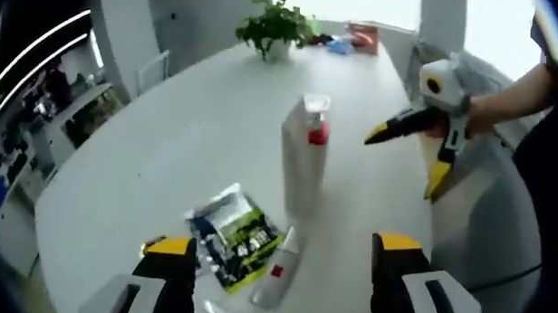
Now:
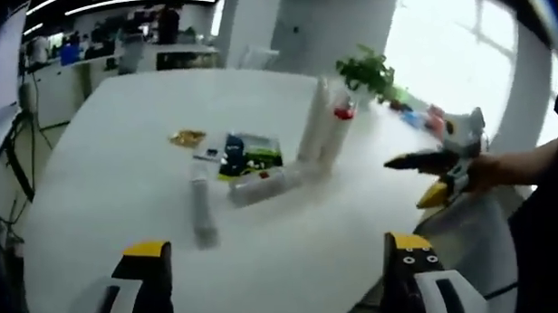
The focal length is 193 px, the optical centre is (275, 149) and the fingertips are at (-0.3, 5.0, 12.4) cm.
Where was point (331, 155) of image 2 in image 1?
[319, 181]
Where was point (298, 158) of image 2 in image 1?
[287, 212]
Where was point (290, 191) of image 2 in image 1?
[305, 255]
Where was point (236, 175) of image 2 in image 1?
[241, 277]
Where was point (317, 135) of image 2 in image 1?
[303, 181]
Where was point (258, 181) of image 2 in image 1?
[276, 282]
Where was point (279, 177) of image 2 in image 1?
[291, 260]
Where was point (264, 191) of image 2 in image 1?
[287, 282]
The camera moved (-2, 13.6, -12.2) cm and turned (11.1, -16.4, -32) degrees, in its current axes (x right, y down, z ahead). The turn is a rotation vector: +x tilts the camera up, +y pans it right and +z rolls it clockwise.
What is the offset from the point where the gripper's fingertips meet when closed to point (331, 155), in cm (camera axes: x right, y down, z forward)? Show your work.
Match in image 1: (319, 181)
Lens distortion: small
With the camera's turn undone = (319, 181) rotated by (-11.1, 16.4, 32) degrees = (345, 264)
Disparity in y = 264 - 155 = 109 px
Pixels from centre = 264 - 149 = 115 px
Depth = (focal length · move down - pixels from centre · move ahead) / disparity = (193 · 13.6 - 115 · (-12.2)) / 109 = (2624.8 - (-1403)) / 109 = 4027.8 / 109 = 37.0 cm
Right of the camera ≈ 11.1 cm
Down from the camera ≈ 1.1 cm
Offset = (right, down, depth) - fingertips = (11.1, 1.1, 37.0) - (-0.3, 5.0, 12.4) = (11.4, -3.9, 24.6) cm
Would the fingertips close on that exact spot? no
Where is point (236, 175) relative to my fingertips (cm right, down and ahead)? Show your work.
Match in image 1: (241, 277)
Lens distortion: too large to triangulate
Estimated depth ≈ 32.4 cm
Right of the camera = (x - centre x) · depth / focal length = (236 - 275) · 32.4 / 193 = -6.5 cm
Down from the camera = (y - centre y) · depth / focal length = (175 - 149) · 32.4 / 193 = 4.4 cm
Offset = (right, down, depth) - fingertips = (-6.5, 4.4, 32.4) - (-0.3, 5.0, 12.4) = (-6.2, -0.6, 20.0) cm
Would the fingertips close on that exact spot? no
